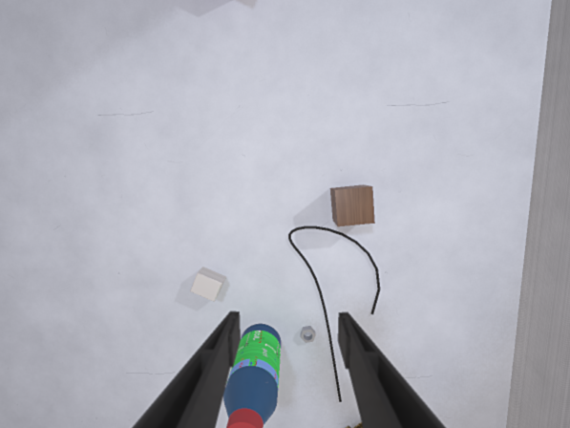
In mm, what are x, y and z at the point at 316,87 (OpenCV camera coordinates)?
(34, -135, 303)

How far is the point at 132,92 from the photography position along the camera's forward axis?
30.9 centimetres

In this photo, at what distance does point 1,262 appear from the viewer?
343mm

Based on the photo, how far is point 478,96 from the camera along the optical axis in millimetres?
300

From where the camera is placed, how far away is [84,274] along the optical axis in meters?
0.342

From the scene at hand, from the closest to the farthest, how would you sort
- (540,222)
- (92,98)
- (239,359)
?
1. (239,359)
2. (92,98)
3. (540,222)

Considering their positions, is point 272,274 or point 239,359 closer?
point 239,359

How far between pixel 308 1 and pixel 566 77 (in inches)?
25.31

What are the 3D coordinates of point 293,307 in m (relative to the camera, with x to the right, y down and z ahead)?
(0.010, 0.113, 0.340)

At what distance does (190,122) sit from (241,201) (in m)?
0.103

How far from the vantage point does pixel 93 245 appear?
13.22 inches

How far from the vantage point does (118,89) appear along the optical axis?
1.013 ft

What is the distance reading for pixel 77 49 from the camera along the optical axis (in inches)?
11.96

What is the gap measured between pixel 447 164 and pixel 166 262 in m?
0.339

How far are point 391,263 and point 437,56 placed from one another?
8.86 inches

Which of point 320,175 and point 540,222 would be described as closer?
point 320,175

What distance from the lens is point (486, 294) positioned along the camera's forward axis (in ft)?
1.085
